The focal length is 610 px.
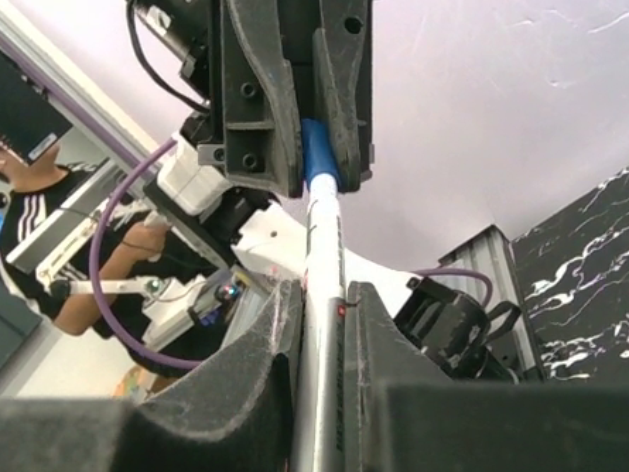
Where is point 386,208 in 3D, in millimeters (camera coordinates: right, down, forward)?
(100, -38, 838)

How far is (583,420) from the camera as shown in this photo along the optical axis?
0.107 feet

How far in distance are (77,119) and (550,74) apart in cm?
59.2

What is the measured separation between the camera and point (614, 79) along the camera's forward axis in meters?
0.708

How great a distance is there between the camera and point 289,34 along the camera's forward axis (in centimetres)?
25.5

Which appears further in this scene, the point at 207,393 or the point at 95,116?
the point at 95,116

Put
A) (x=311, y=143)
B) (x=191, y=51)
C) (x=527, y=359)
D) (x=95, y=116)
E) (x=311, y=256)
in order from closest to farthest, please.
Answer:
1. (x=311, y=256)
2. (x=311, y=143)
3. (x=191, y=51)
4. (x=527, y=359)
5. (x=95, y=116)

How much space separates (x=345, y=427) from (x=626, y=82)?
741 mm

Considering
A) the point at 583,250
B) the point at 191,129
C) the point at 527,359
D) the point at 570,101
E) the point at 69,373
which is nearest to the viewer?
the point at 191,129

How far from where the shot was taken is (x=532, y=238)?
0.751 m

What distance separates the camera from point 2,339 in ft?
8.011

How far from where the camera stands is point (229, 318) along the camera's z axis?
4.790 ft

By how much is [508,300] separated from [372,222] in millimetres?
241

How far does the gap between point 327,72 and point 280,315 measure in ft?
0.430

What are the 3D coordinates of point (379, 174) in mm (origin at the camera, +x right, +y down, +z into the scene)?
(88, -82, 814)

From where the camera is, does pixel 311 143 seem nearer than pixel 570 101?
Yes

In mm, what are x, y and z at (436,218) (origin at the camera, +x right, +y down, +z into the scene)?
(168, -25, 834)

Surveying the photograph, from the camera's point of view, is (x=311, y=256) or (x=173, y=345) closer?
(x=311, y=256)

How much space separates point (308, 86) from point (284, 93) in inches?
1.85

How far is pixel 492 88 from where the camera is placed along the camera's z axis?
28.93 inches

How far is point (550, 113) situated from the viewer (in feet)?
2.427

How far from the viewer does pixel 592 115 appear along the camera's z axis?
0.732m

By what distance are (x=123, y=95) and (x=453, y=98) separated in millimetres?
414
